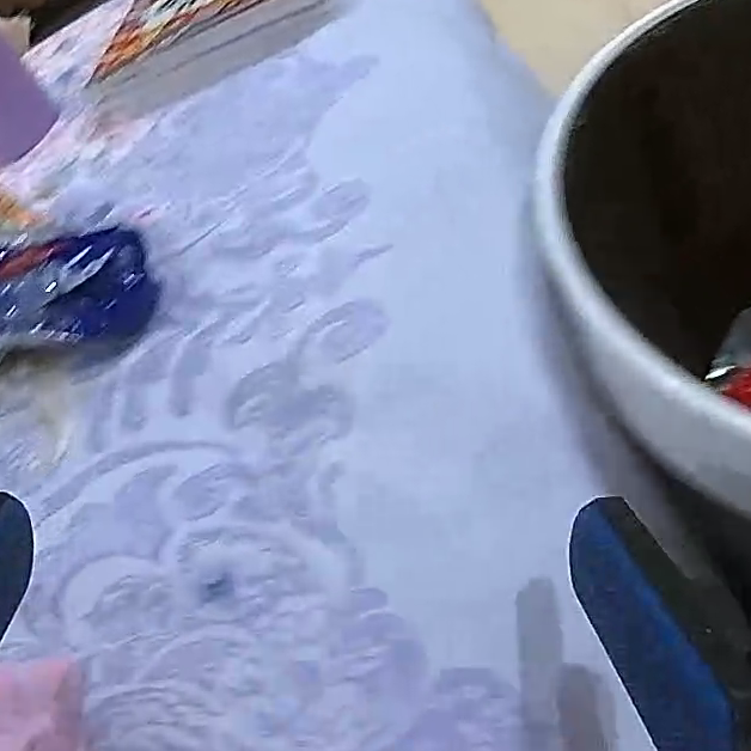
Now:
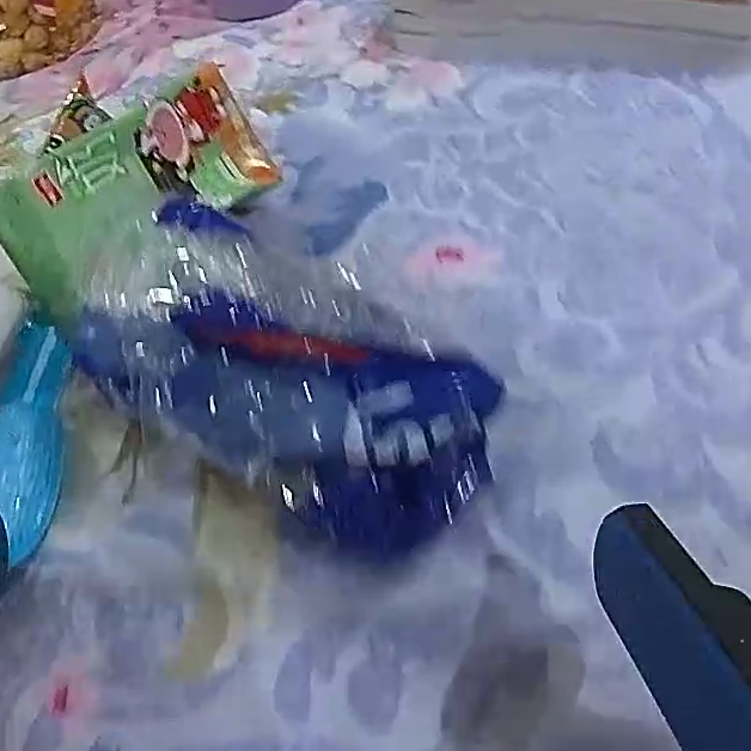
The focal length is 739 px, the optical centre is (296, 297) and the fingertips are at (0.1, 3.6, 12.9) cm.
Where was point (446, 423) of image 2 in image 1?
[110, 253]
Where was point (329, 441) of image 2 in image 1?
[55, 287]
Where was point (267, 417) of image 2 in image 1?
[29, 296]
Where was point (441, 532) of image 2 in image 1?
[147, 324]
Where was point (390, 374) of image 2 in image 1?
[74, 247]
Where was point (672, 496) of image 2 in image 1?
[257, 249]
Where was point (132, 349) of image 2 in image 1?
out of view
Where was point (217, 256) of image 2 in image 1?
out of view
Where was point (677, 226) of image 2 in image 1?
[272, 133]
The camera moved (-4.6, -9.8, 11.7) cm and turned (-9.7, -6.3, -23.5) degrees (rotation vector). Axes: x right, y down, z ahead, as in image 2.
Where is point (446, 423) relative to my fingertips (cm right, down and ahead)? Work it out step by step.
Match in image 1: (110, 253)
Lens distortion: small
Without the rotation = (110, 253) rotated by (9.7, 6.3, 23.5) degrees = (247, 75)
Disparity in y = 75 - 423 = -348 px
Pixels from centre = 75 - 297 = -222 px
Depth = (focal length * move down - pixels from centre * move ahead) / disparity = (739 * (-9.8) - (-222) * 11.7) / (-348) = (-7242.2 - (-2597.4)) / (-348) = -4644.8 / (-348) = 13.3 cm
Right of the camera = (x - centre x) * depth / focal length = (446 - 296) * 13.3 / 739 = 2.7 cm
Down from the camera = (y - centre y) * depth / focal length = (423 - 297) * 13.3 / 739 = 2.3 cm
From the fingertips = (right, down, depth) - fingertips = (2.7, 2.3, 13.3) - (0.1, 3.6, 12.9) = (2.6, -1.3, 0.4) cm
Between the fingers? maybe
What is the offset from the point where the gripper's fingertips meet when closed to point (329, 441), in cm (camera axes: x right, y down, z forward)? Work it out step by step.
Match in image 1: (55, 287)
Lens distortion: small
Without the rotation = (55, 287) rotated by (9.7, 6.3, 23.5) degrees = (184, 86)
Disparity in y = 86 - 441 = -355 px
Pixels from centre = 86 - 297 = -211 px
Depth = (focal length * move down - pixels from centre * move ahead) / disparity = (739 * (-9.8) - (-211) * 11.7) / (-355) = (-7242.2 - (-2468.7)) / (-355) = -4773.5 / (-355) = 13.4 cm
Right of the camera = (x - centre x) * depth / focal length = (329 - 296) * 13.4 / 739 = 0.6 cm
Down from the camera = (y - centre y) * depth / focal length = (441 - 297) * 13.4 / 739 = 2.6 cm
From the fingertips = (right, down, depth) - fingertips = (0.6, 2.6, 13.4) - (0.1, 3.6, 12.9) = (0.5, -1.0, 0.5) cm
Between the fingers? maybe
